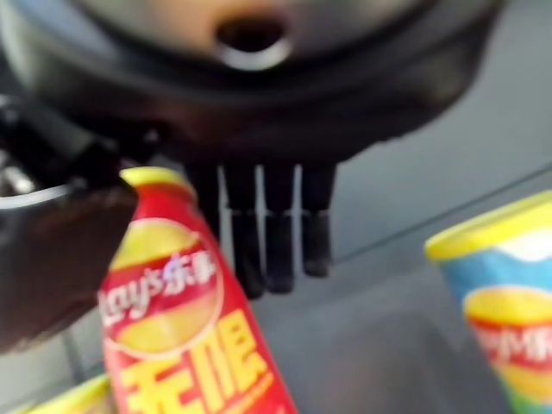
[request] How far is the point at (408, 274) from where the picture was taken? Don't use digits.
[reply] Nine inches.
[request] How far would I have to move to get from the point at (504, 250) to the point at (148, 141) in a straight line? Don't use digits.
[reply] Five inches.
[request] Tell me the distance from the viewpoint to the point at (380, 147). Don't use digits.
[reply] Ten inches.
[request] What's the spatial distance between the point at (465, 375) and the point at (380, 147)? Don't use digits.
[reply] Eight inches.
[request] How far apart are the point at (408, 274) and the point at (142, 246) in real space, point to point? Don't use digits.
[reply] Nine inches.
